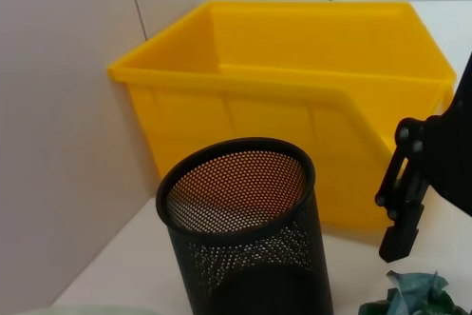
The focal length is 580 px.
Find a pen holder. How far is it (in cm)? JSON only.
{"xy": [237, 204], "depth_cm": 34.1}
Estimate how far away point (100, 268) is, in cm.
40.8
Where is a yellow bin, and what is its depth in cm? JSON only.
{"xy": [214, 79], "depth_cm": 37.5}
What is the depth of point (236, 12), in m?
0.499
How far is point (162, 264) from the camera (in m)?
0.403
